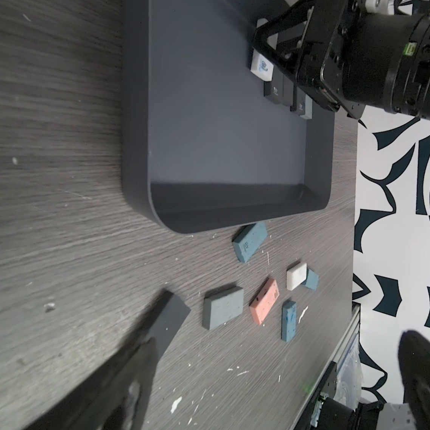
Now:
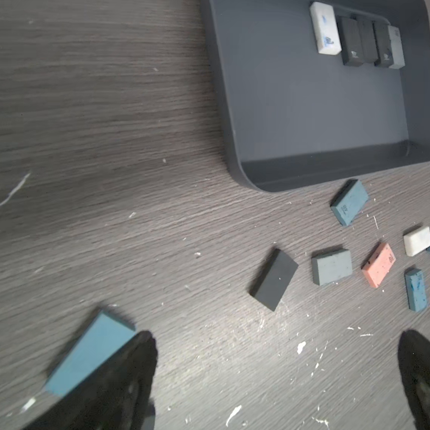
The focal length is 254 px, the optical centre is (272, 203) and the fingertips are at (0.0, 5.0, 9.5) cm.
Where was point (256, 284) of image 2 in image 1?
[135, 338]
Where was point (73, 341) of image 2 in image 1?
out of view
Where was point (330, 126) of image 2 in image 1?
[244, 159]
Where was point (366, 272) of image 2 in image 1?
[254, 309]
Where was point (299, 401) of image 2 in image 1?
out of view
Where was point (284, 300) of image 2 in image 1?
[166, 352]
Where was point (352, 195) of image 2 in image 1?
[254, 232]
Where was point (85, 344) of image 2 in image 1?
out of view
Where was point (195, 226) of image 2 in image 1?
[53, 265]
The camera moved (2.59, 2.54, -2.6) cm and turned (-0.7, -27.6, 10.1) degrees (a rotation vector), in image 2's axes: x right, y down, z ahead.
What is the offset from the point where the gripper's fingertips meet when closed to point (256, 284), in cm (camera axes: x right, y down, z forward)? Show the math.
In image 1: (135, 338)
Lens distortion: small
Without the rotation = (135, 338) rotated by (0.7, 27.6, -10.1) degrees = (290, 330)
Shift in y = 330 − 284 = 46 px
Pixels from centre = 330 − 203 = 127 px
Depth = (focal length × move down − pixels from centre × move ahead) ÷ shift = (254 × 2.54 − 127 × (-2.6)) ÷ 46 = (645.16 − (-330.2)) ÷ 46 = 975.36 ÷ 46 = 21.2 cm
Right of the camera ≈ -1.3 cm
Down from the camera ≈ 6.4 cm
Offset = (right, down, depth) − fingertips = (-1.3, 6.4, 21.2) − (0.0, 5.0, 9.5) = (-1.3, 1.4, 11.7) cm
Between the fingers? no
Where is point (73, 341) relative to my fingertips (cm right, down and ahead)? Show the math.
In image 1: out of view, so can't triangulate
Depth ≈ 15.9 cm
Right of the camera ≈ -12.5 cm
Down from the camera ≈ 8.1 cm
Offset = (right, down, depth) − fingertips = (-12.5, 8.1, 15.9) − (0.0, 5.0, 9.5) = (-12.5, 3.1, 6.4) cm
Between the fingers? no
